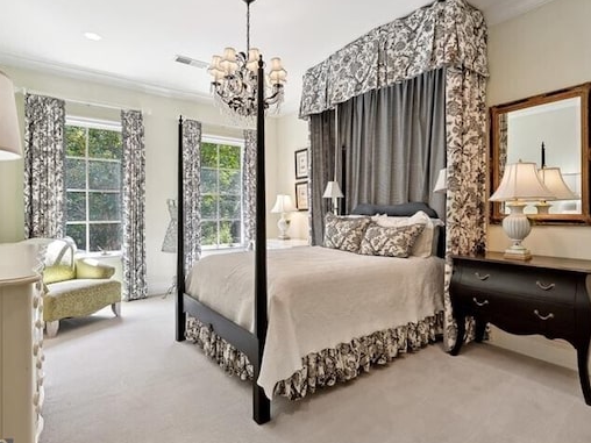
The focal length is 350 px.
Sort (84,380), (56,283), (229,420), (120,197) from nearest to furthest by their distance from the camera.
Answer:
(229,420) < (84,380) < (56,283) < (120,197)

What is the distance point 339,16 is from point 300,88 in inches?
74.0

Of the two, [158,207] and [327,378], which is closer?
[327,378]

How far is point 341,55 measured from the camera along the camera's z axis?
12.0 feet

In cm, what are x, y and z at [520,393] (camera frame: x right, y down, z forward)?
(137, 104, 207)

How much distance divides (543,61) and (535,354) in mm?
2222

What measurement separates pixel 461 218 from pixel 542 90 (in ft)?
3.70

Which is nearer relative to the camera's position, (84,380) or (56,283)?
(84,380)

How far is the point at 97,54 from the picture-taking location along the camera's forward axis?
3794mm

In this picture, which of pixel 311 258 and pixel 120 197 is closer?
pixel 311 258

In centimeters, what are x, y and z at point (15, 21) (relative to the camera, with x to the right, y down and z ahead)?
(-245, -176, 317)

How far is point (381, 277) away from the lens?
248 centimetres

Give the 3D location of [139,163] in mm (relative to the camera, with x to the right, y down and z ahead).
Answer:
(-1982, -746, 4553)

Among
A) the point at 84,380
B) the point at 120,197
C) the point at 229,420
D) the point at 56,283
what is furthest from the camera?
the point at 120,197

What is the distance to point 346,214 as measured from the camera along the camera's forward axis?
164 inches

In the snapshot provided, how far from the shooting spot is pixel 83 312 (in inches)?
137

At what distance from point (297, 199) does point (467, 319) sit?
3282mm

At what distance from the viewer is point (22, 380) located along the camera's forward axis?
3.34ft

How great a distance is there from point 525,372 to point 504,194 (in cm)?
123

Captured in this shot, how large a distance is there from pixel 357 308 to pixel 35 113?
13.4 ft

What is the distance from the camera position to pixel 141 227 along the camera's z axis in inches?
181

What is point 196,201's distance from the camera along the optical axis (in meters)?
4.99

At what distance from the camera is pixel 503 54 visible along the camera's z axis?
2.77 m
